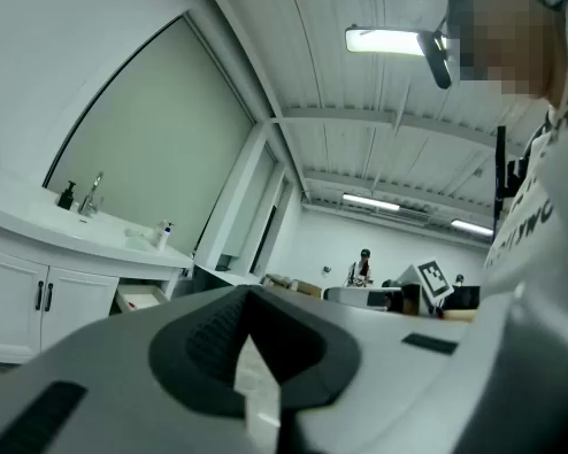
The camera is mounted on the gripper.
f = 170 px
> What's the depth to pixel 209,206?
6.1 feet
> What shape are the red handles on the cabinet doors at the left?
The handles are black rather than red, and they are long, slim vertical bars.
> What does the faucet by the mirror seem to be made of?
It seems to be made of shiny metal.
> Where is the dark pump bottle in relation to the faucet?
The dark pump bottle is on the white counter, just to the left of the faucet.
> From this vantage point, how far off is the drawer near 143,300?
2.2 feet
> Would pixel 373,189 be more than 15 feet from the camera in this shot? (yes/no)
no
